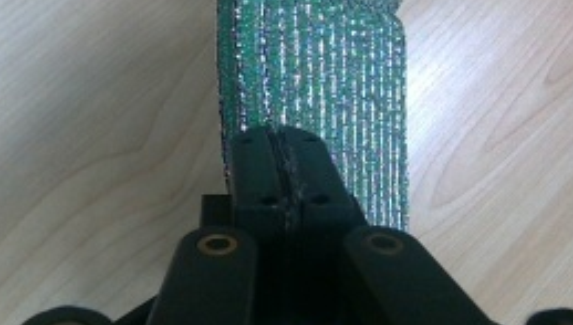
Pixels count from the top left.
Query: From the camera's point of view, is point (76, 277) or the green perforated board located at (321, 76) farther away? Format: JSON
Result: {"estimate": "point (76, 277)"}
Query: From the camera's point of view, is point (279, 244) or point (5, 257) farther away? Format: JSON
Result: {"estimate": "point (5, 257)"}
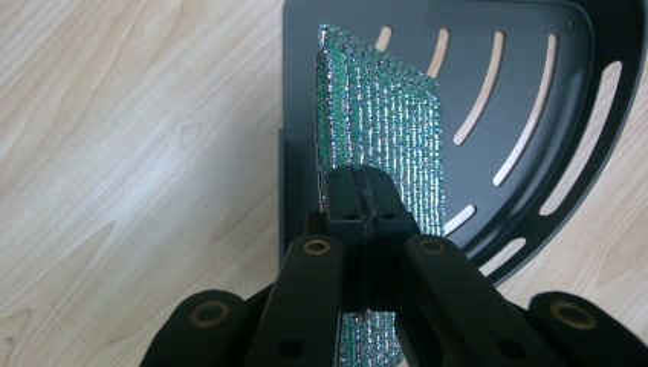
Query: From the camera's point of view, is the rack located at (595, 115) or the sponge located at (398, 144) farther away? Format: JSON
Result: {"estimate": "rack"}
